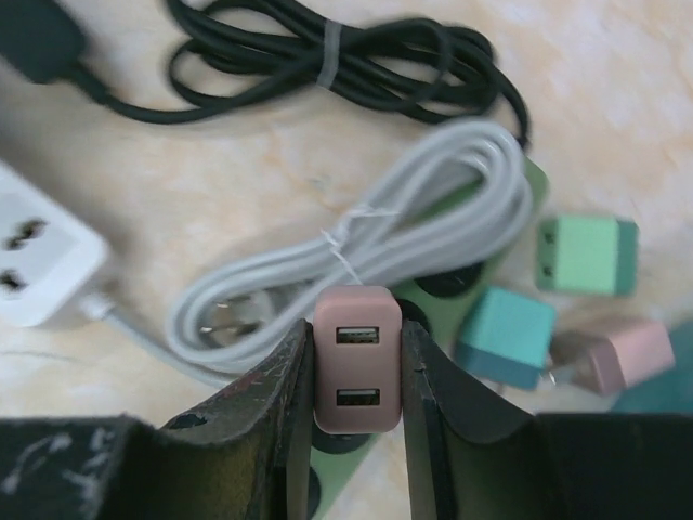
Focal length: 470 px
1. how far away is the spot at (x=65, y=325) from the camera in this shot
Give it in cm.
23.2
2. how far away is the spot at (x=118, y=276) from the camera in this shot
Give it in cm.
24.1
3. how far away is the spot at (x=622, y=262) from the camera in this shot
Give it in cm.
23.4
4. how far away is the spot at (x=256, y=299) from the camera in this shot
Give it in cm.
22.3
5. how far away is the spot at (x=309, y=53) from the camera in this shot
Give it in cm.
22.0
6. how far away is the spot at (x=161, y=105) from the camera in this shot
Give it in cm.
24.2
